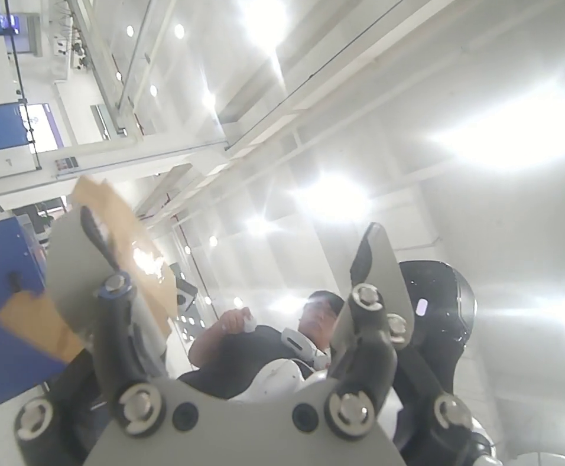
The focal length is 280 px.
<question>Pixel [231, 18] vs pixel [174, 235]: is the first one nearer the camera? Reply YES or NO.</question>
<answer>YES</answer>
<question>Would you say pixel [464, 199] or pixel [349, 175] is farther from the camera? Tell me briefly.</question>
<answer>Pixel [349, 175] sits farther back.</answer>
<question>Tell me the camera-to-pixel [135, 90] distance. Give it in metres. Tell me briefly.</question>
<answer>It's 5.66 m away.</answer>
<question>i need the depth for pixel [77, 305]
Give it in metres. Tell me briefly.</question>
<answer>The depth is 0.08 m.</answer>
